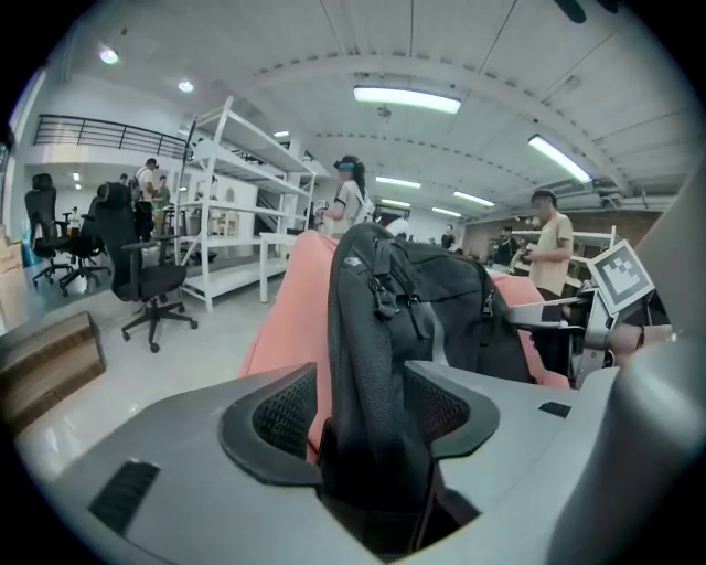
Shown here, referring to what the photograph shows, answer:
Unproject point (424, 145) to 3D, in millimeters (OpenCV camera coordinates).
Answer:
(1277, -2565, 2465)

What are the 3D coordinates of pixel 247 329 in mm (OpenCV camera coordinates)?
(-865, 378, 1175)

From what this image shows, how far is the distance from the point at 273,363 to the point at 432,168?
4.579 metres

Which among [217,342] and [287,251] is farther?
[287,251]

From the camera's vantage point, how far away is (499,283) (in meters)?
0.366

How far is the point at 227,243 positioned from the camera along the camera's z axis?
4.569 feet

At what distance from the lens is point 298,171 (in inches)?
98.84

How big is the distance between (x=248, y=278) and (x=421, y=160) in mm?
4003

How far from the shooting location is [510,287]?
13.64 inches

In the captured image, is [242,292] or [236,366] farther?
[242,292]

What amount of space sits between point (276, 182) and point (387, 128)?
6.905 ft

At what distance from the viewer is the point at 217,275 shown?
5.350ft

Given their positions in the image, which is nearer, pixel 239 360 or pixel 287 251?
pixel 239 360

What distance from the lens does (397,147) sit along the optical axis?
2.765 m

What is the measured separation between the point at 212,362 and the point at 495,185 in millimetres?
5540

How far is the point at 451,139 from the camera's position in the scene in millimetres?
2045

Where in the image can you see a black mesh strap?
(368, 364)

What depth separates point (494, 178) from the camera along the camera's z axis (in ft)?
8.794
